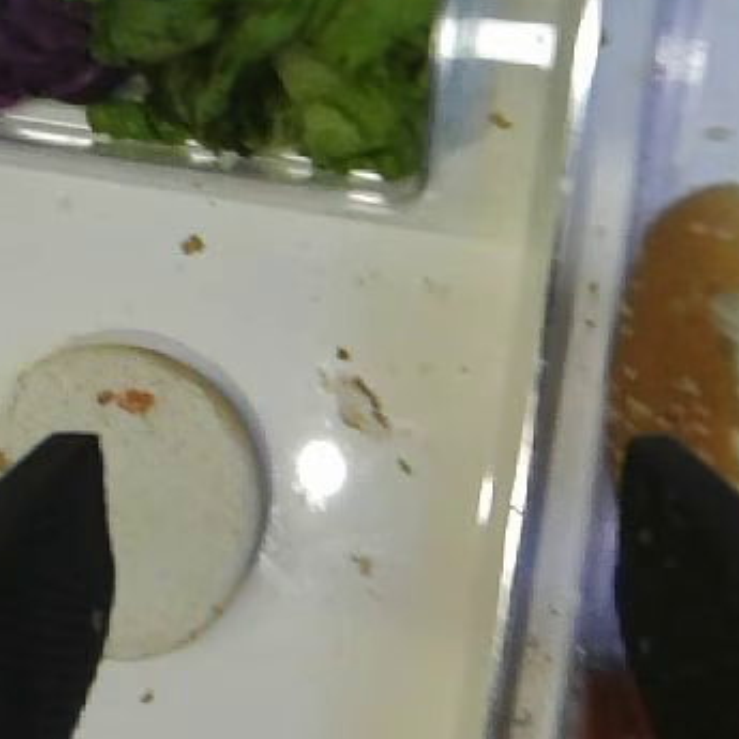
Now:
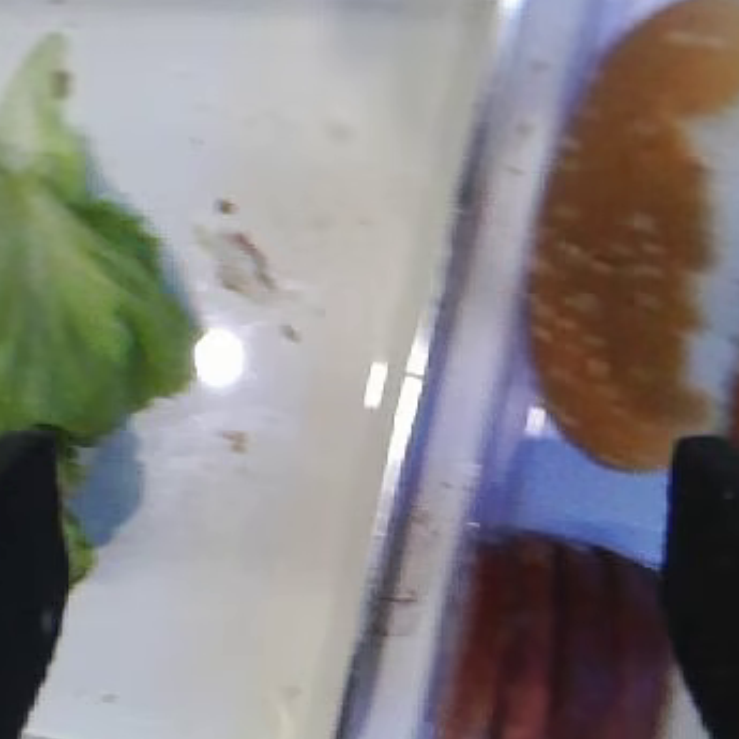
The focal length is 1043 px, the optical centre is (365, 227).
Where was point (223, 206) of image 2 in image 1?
[341, 353]
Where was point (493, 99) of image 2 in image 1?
[566, 260]
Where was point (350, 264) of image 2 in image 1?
[446, 400]
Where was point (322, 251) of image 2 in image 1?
[422, 389]
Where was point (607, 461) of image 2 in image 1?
hidden
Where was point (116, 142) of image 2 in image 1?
[250, 298]
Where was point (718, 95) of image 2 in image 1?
[738, 279]
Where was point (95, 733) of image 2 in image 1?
out of view
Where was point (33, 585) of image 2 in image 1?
on the gripper
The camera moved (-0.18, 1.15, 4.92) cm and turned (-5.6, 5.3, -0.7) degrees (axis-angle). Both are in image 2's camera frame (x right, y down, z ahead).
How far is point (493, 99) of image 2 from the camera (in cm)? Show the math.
Same point in image 1: (566, 260)
Lens distortion: small
Without the rotation = (566, 260) rotated by (5.6, -5.3, 0.7) degrees = (468, 160)
Parallax in y = 160 − 99 = 61 px
Pixels from centre = 160 − 227 = -67 px
Depth = (focal length × move down − pixels from centre × move ahead) ÷ parallax = (1043 × 1.15 − (-67) × 4.92) ÷ 61 = (1199.45 − (-329.64)) ÷ 61 = 1529.09 ÷ 61 = 25.1 cm
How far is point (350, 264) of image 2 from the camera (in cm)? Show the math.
Same point in image 1: (446, 400)
Lens distortion: small
Without the rotation = (446, 400) rotated by (5.6, -5.3, 0.7) degrees = (347, 297)
Parallax in y = 297 − 264 = 33 px
Pixels from centre = 297 − 227 = 70 px
Depth = (focal length × move down − pixels from centre × move ahead) ÷ parallax = (1043 × 1.15 − 70 × 4.92) ÷ 33 = (1199.45 − 344.4) ÷ 33 = 855.05 ÷ 33 = 25.9 cm
